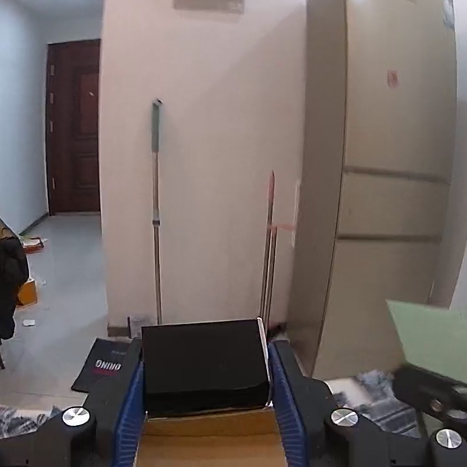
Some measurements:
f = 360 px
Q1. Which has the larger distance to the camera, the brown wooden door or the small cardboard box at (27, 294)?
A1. That would be the brown wooden door.

